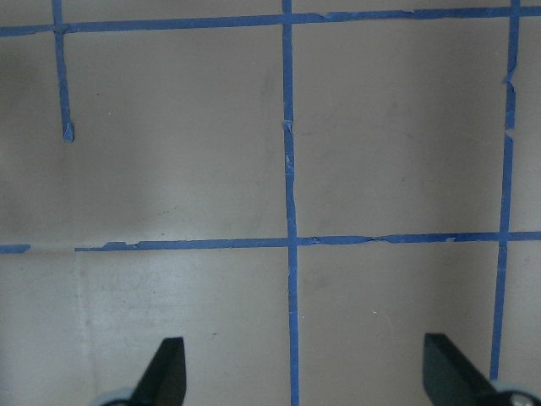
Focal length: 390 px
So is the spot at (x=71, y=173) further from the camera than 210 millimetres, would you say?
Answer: Yes
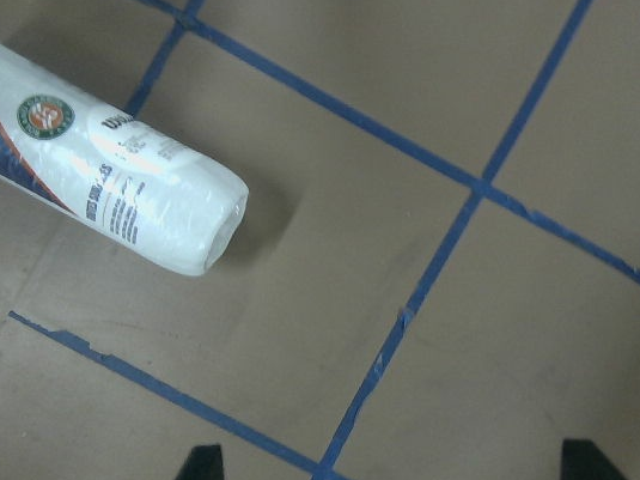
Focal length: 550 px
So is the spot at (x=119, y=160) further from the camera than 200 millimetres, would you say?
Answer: Yes
